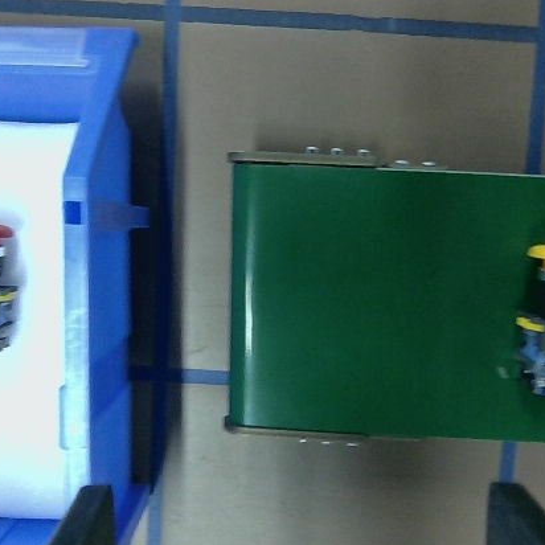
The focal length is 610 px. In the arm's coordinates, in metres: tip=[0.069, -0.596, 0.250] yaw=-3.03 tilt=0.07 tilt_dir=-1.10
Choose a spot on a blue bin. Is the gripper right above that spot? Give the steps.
Blue bin: at (7, 74)
Spot straight below the gripper: (292, 362)
Error right in the picture ≈ -0.154 m
Error up in the picture ≈ 0.164 m
Picture right, in the arm's axes = (cos(yaw), sin(yaw)) = (cos(-3.03), sin(-3.03)) = (-0.994, -0.111)
Picture up, in the arm's axes = (-sin(yaw), cos(yaw)) = (0.111, -0.994)
Move = error right × picture right + error up × picture up = -0.154 × (-0.994, -0.111) + 0.164 × (0.111, -0.994) = (0.171, -0.146) m
Target = tip + move = (0.069, -0.596) + (0.171, -0.146) = (0.240, -0.742) m
Distance to move = √(0.171² + (-0.146)²) = 0.225 m
Lined up (within 0.02 m)? 0.225 ≥ 0.02, so no
